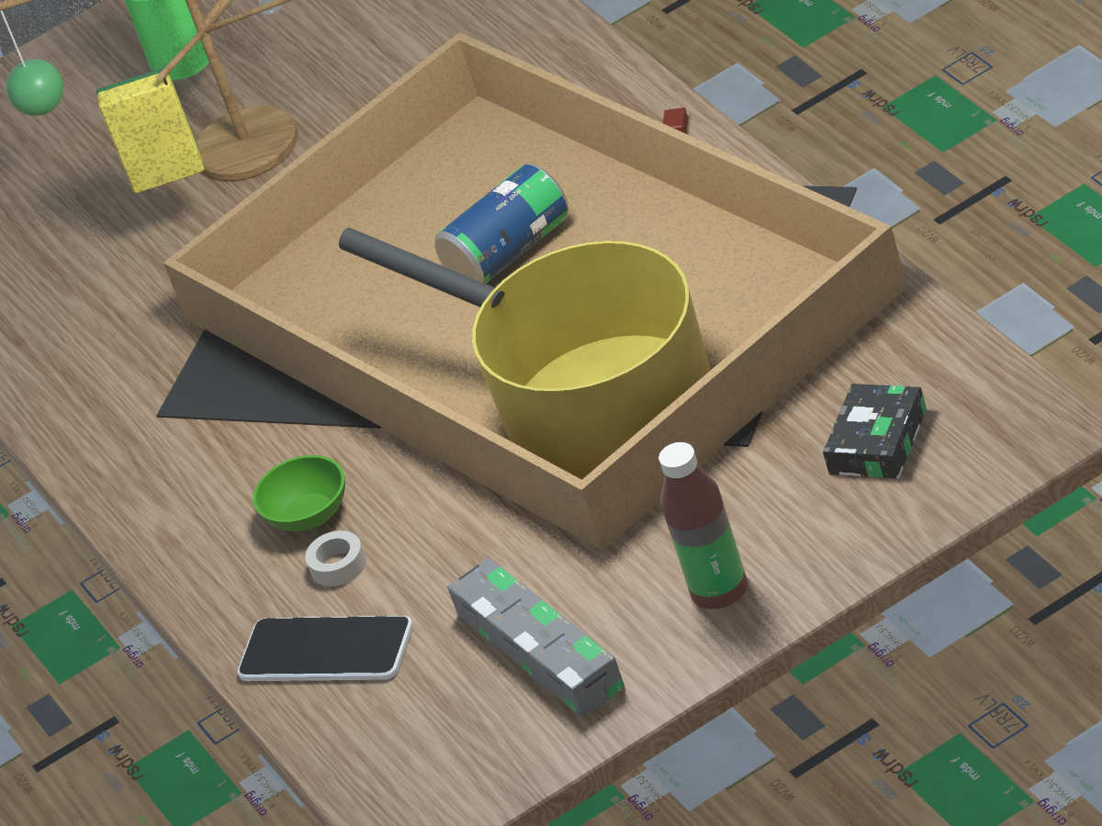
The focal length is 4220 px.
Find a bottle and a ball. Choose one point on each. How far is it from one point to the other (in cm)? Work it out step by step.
Bottle: at (700, 530), depth ≈ 356.0 cm
Ball: at (34, 87), depth ≈ 417.5 cm
Difference in the image plane ≈ 76.3 cm
Depth difference = 417.5 - 356.0 = 61.5 cm
Distance = √(difference in the image plane² + depth difference²) = √(76.3² + 61.5²) = 98.0 cm
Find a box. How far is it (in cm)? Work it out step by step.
Pixel: (536, 637)
Opposite edges: (515, 661), (556, 611)
Size in the image = √((556 - 515)² + (661 - 611)²) = 65 px
True size ≈ 5.5 cm
Distance = focal length · true size / size in the image = 4220 · 5.5 / 65 = 357.1 cm
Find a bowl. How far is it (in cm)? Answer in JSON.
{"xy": [300, 493], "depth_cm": 386.4}
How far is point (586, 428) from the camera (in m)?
3.73
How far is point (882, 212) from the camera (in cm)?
533.6
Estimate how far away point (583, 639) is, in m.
3.58
